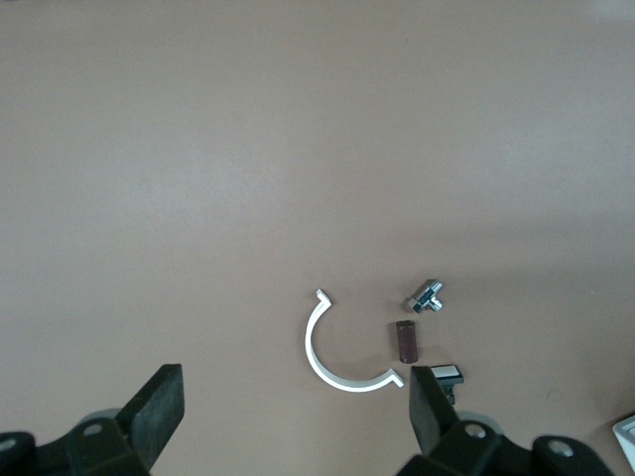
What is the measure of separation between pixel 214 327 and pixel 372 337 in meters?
0.26

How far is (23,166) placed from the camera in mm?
607

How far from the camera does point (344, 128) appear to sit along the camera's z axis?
0.59m

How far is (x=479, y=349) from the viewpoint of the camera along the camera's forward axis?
0.62 m

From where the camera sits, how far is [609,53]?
56.9cm

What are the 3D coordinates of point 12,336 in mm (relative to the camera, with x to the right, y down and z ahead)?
(-513, 157, 635)

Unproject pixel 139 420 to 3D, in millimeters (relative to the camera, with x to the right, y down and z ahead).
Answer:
(-55, 54, 116)

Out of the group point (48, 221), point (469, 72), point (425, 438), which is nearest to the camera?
point (425, 438)

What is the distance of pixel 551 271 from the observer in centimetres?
60.3

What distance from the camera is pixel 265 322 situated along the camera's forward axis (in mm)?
621

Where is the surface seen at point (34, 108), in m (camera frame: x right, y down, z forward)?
(-0.449, -0.210, 0.598)

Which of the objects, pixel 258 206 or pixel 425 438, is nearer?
pixel 425 438

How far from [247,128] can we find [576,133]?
50.4cm

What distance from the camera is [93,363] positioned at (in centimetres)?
63.6

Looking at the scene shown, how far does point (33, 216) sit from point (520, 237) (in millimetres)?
777

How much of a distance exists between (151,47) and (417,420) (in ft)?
2.12

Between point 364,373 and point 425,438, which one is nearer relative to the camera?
point 425,438

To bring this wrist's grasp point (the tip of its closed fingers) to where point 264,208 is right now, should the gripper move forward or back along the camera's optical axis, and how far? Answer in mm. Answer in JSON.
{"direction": "forward", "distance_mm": 439}

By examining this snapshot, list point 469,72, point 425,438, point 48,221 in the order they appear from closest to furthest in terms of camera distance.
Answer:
1. point 425,438
2. point 469,72
3. point 48,221

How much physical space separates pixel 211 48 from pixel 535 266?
60.5 centimetres

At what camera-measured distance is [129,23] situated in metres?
0.58

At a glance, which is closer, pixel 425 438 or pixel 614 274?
pixel 425 438

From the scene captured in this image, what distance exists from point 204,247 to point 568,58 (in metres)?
0.62

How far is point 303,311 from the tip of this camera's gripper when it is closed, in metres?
0.46

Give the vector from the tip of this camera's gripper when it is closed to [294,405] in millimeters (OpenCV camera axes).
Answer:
(-33, 207, 470)

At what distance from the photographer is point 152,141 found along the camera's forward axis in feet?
1.96

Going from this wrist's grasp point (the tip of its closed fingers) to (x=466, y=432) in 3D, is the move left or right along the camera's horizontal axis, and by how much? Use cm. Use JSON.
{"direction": "right", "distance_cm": 5.1}
